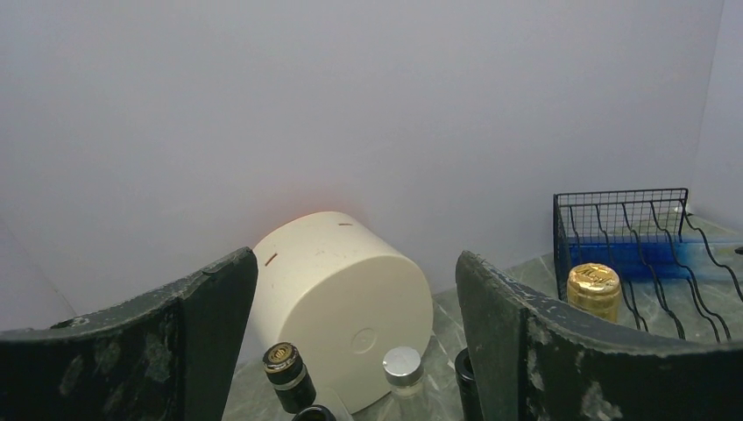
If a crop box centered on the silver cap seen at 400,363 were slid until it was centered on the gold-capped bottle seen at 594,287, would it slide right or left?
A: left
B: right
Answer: B
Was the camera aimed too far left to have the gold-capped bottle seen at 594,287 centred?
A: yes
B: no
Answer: A
